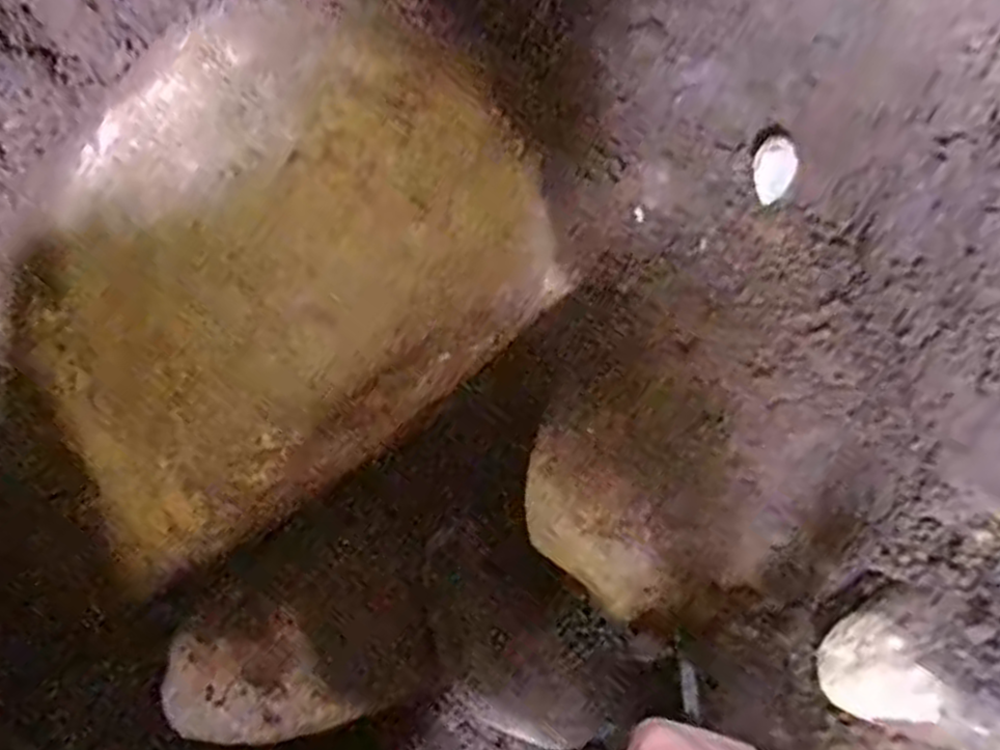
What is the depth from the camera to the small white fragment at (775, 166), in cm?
39.8
